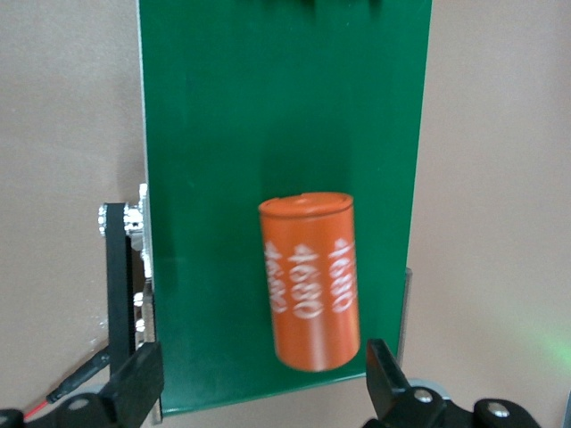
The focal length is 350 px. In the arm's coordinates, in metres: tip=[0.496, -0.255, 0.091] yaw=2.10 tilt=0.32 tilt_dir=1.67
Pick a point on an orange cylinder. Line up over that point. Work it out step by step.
Orange cylinder: at (308, 231)
Where the gripper would land: (253, 316)
Gap right in the image ≈ 0.020 m
Gap up in the image ≈ 0.058 m
Image right, in the arm's axes = (cos(yaw), sin(yaw)) = (cos(2.10), sin(2.10)) = (-0.505, 0.863)
Image up, in the arm's axes = (-sin(yaw), cos(yaw)) = (-0.863, -0.505)
Move = gap right × image right + gap up × image up = 0.020 × (-0.505, 0.863) + 0.058 × (-0.863, -0.505) = (-0.060, -0.012) m
Goal = tip + move = (0.496, -0.255) + (-0.060, -0.012) = (0.436, -0.267) m
Distance to move = √((-0.060)² + (-0.012)²) = 0.061 m
Lined up before the move (within 0.02 m)? 0.061 ≥ 0.02, so no
